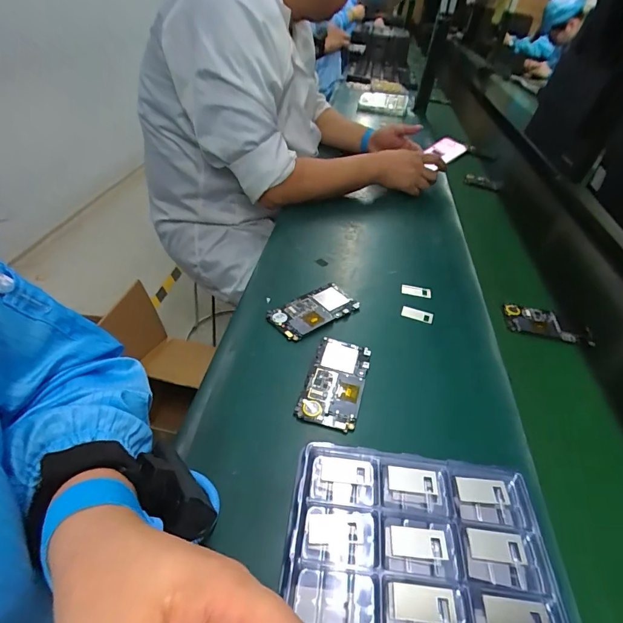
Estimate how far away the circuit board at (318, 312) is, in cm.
56.3
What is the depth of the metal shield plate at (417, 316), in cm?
57.2
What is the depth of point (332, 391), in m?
0.460
